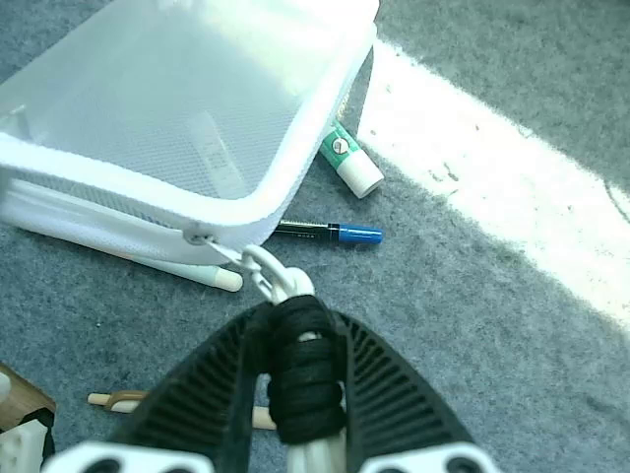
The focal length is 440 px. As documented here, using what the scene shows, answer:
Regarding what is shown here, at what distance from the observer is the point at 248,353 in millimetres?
107

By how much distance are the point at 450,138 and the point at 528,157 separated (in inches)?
1.92

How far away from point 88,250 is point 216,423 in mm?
216

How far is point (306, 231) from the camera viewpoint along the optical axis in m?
0.259

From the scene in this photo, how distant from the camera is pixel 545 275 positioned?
0.865 feet

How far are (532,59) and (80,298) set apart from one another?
1.028 ft

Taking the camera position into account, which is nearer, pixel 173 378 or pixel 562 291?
pixel 173 378

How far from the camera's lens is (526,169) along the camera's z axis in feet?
0.897

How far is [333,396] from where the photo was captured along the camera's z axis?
0.347ft

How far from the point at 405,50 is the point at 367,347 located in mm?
233

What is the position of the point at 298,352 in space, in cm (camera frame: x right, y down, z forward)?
(-0.7, 2.8, 10.8)

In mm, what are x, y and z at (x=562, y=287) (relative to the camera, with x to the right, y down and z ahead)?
(139, 30, 263)

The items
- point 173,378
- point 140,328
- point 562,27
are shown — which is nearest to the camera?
point 173,378

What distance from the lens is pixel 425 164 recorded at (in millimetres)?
274

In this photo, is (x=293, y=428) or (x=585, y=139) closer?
(x=293, y=428)

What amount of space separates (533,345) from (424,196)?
0.106 meters

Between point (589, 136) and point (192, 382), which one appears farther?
point (589, 136)

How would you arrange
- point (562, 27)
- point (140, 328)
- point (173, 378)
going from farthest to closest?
point (562, 27) > point (140, 328) > point (173, 378)

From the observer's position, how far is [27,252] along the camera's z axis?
10.36 inches

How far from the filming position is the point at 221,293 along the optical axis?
0.261 meters

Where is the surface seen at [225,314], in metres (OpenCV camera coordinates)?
(-0.059, 0.045, 0.259)

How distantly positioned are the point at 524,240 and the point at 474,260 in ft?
0.106

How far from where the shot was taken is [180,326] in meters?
0.258
